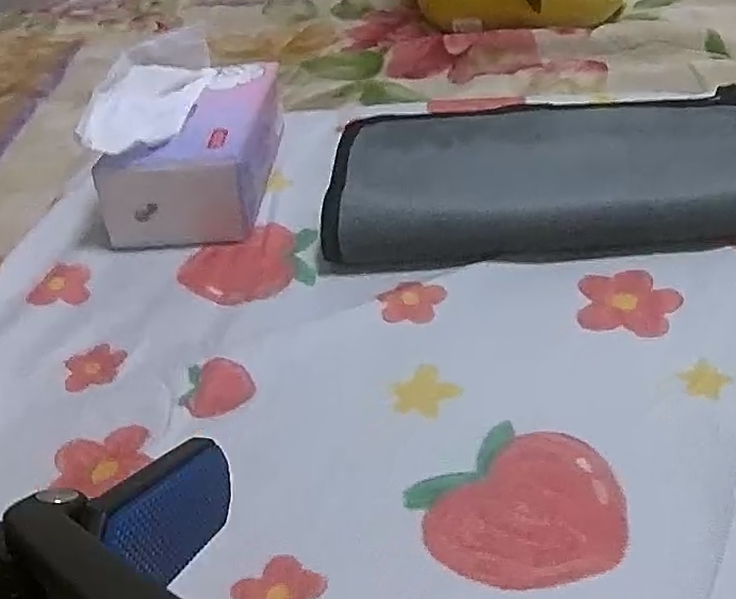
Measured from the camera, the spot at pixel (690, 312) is 0.366 meters away.
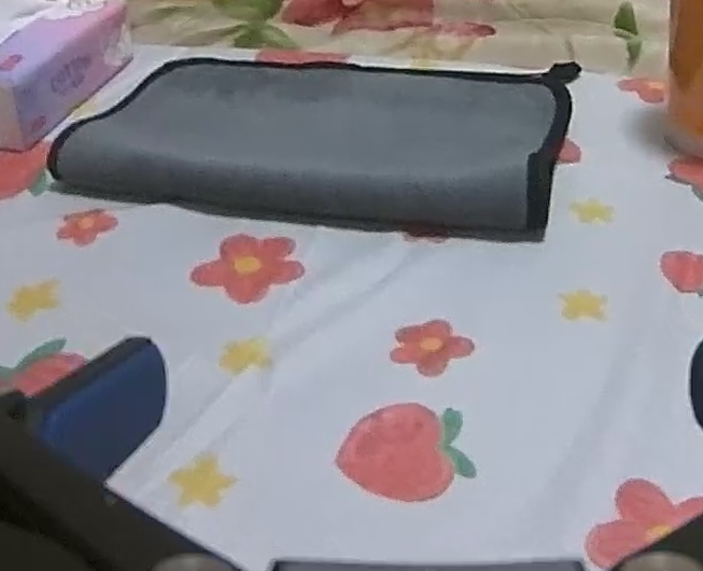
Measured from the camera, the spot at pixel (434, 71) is 0.566 meters away.
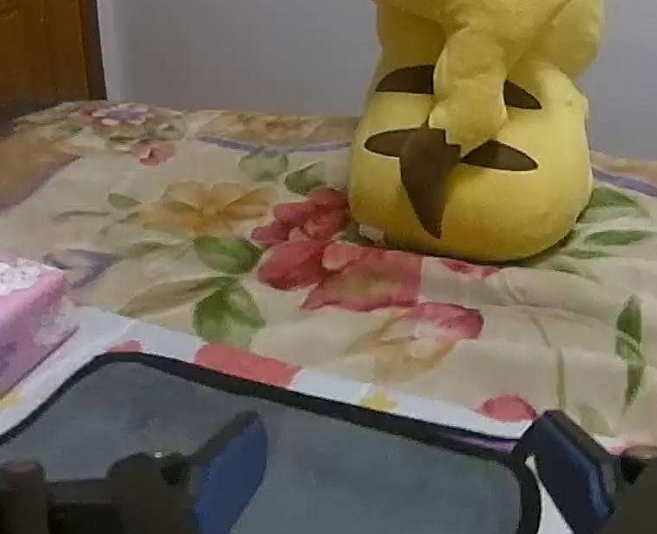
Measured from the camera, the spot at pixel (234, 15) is 1.678 meters away.
